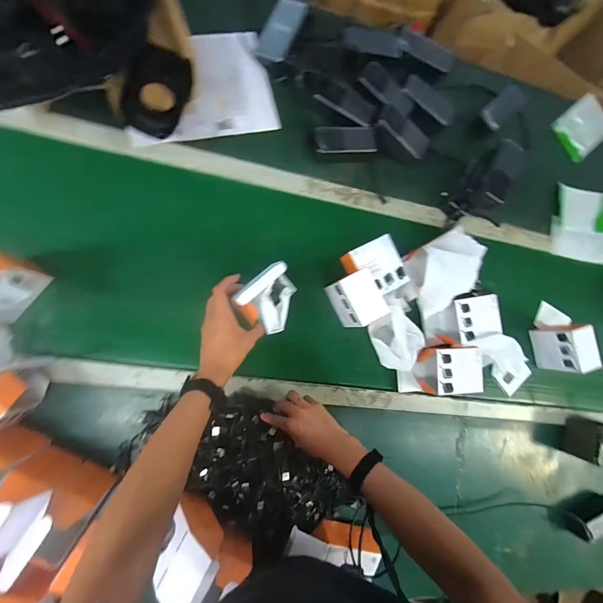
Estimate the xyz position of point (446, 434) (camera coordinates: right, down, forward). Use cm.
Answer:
(32.9, 30.1, 72.1)

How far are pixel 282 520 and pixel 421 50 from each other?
102.6 centimetres

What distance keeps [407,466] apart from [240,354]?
1.588ft

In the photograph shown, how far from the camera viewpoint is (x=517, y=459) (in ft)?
2.453

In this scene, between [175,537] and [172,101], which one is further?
[172,101]

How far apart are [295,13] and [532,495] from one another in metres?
1.169

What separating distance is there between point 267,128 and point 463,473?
872mm

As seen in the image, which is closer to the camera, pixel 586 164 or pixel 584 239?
pixel 584 239

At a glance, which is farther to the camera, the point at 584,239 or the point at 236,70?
the point at 584,239

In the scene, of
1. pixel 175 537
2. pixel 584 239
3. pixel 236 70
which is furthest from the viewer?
pixel 584 239

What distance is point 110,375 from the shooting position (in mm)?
616

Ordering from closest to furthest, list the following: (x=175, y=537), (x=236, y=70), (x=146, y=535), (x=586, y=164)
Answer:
1. (x=146, y=535)
2. (x=175, y=537)
3. (x=236, y=70)
4. (x=586, y=164)

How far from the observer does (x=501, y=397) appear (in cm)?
77.2

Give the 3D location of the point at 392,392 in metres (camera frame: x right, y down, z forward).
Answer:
(0.200, 0.200, 0.707)

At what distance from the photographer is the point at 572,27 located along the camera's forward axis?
53.03 inches

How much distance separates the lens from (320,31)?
0.687 metres

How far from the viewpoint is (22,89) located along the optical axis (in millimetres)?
504

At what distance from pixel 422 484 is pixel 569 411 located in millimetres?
424

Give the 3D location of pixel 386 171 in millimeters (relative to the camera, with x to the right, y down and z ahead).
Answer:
(196, -293, 753)

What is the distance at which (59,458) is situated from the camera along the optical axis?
0.539 meters

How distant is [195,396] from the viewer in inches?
18.06

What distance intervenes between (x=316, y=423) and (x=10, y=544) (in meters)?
0.433

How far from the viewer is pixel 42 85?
51.7 cm
